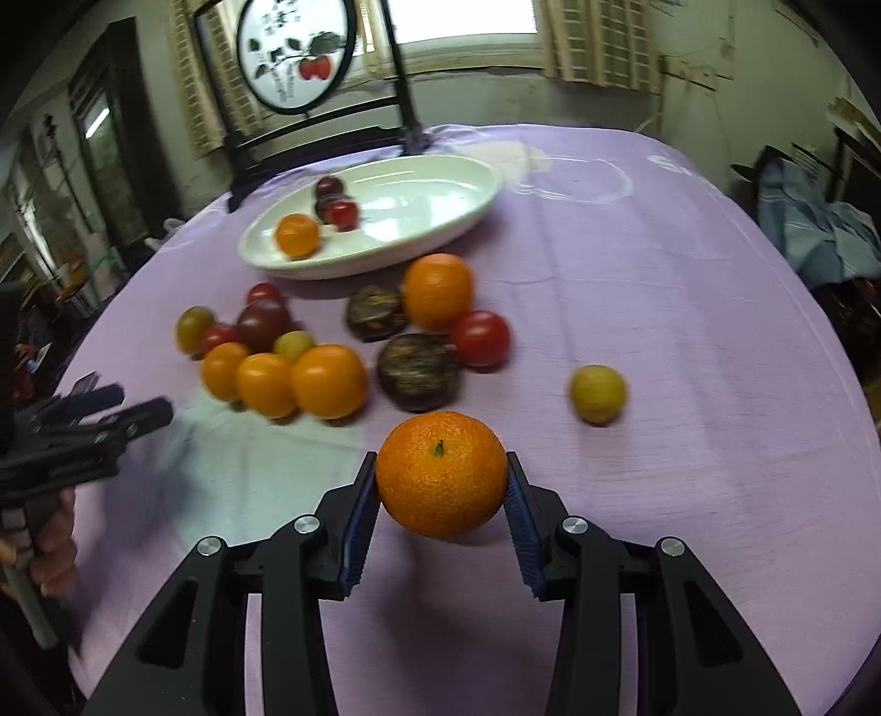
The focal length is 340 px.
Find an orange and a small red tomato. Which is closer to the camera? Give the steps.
Orange: pixel (441, 466), depth ≈ 9.6 cm
Small red tomato: pixel (482, 334), depth ≈ 16.5 cm
Comparison: 9.6 < 16.5
Closer to the camera: orange
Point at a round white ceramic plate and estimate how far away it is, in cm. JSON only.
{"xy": [414, 202], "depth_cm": 31.5}
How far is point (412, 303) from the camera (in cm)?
18.1
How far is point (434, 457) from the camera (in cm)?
9.7
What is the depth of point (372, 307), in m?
0.20
